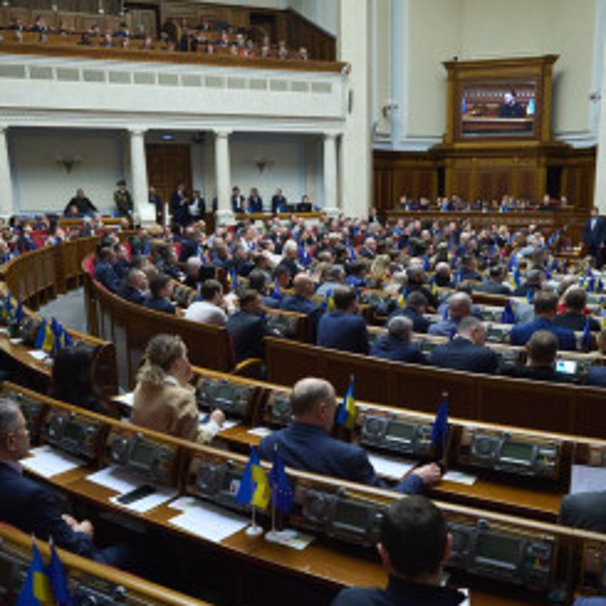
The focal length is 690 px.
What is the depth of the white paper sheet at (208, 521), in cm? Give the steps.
Endpoints: (169, 519), (246, 524)
Real size ≈ 34.3 cm
Apparent size = sqrt((246 - 169)^2 + (524 - 519)^2) = 77 px
Depth = focal length * real size / apparent size = 690 * 34.3 / 77 = 307.4 cm
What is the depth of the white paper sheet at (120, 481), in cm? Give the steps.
Endpoints: (92, 472), (151, 493)
Real size ≈ 31.8 cm
Apparent size = sqrt((151 - 92)^2 + (493 - 472)^2) = 63 px
Depth = focal length * real size / apparent size = 690 * 31.8 / 63 = 348.3 cm
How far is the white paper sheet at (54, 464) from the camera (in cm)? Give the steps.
Endpoints: (31, 448), (73, 470)
Real size ≈ 25.9 cm
Apparent size = sqrt((73 - 31)^2 + (470 - 448)^2) = 47 px
Depth = focal length * real size / apparent size = 690 * 25.9 / 47 = 380.2 cm
